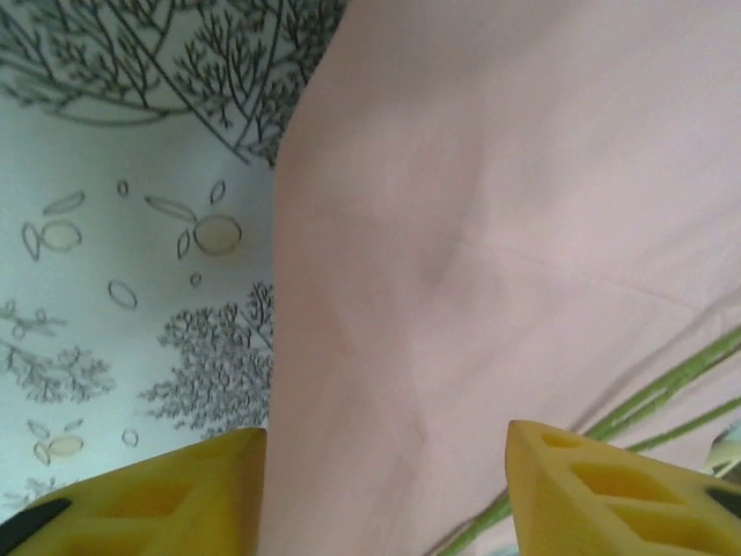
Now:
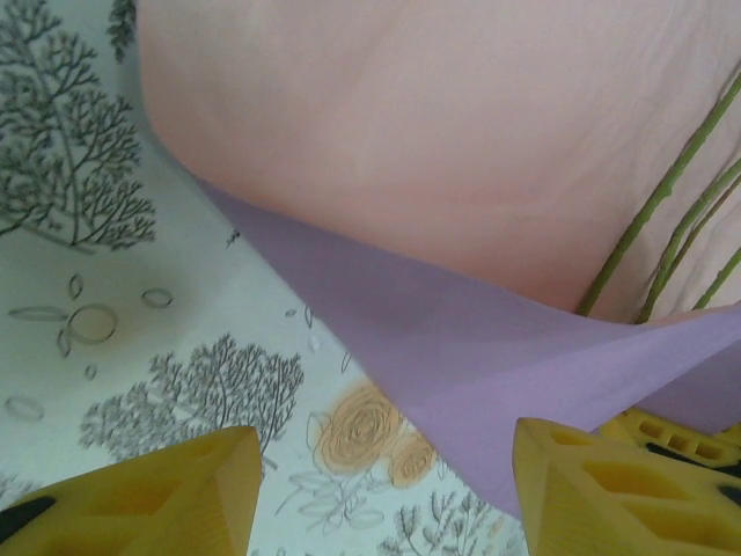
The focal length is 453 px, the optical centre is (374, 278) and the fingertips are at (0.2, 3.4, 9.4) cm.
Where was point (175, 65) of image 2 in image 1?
out of view
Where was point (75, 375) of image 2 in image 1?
[180, 279]
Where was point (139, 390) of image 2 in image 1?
[230, 309]
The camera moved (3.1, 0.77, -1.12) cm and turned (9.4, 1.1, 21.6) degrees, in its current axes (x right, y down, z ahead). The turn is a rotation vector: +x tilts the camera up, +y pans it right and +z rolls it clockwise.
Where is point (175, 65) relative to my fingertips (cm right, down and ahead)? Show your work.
Same point in image 1: out of view, so can't triangulate
Depth by eye ≈ 9.0 cm
Right of the camera = (x - centre x) · depth / focal length = (175 - 374) · 9.0 / 453 = -4.0 cm
Down from the camera = (y - centre y) · depth / focal length = (65 - 278) · 9.0 / 453 = -4.2 cm
From the fingertips = (right, down, depth) - fingertips = (-4.0, -4.2, 9.0) - (0.2, 3.4, 9.4) = (-4.2, -7.6, -0.4) cm
If I closed now, would that point be between the fingertips? no
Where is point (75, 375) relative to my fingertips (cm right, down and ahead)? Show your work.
Same point in image 1: (180, 279)
Lens distortion: small
Corrected for the turn = (180, 279) rotated by (-9.4, -1.1, -21.6) degrees = (193, 429)
Disparity in x = 193 - 75 = 118 px
Pixels from centre = 193 - 374 = -181 px
Depth = (focal length · move right - pixels from centre · move ahead) / disparity = (453 · 3.1 - (-181) · (-1.12)) / 118 = (1404.3 - 202.72) / 118 = 1201.58 / 118 = 10.2 cm
Right of the camera = (x - centre x) · depth / focal length = (75 - 374) · 10.2 / 453 = -6.7 cm
Down from the camera = (y - centre y) · depth / focal length = (375 - 278) · 10.2 / 453 = 2.2 cm
From the fingertips = (right, down, depth) - fingertips = (-6.7, 2.2, 10.2) - (0.2, 3.4, 9.4) = (-6.9, -1.2, 0.8) cm
If I closed now, would that point be between the fingertips? no
